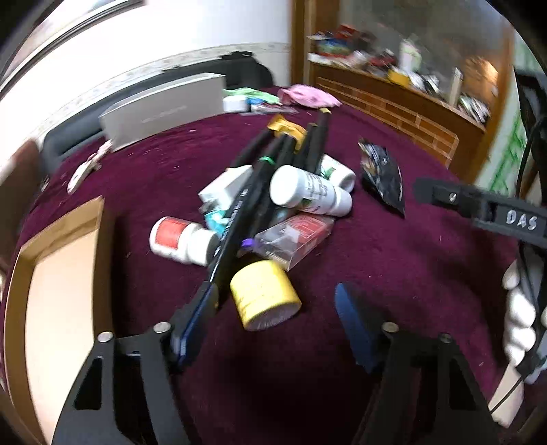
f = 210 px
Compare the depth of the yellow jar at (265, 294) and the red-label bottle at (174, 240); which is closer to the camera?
yellow jar
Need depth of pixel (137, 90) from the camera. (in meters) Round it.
0.92
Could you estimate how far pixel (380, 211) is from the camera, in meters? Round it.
0.22
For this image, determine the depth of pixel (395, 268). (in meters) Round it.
0.17
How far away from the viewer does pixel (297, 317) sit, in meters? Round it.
0.14
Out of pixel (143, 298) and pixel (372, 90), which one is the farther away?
pixel (372, 90)
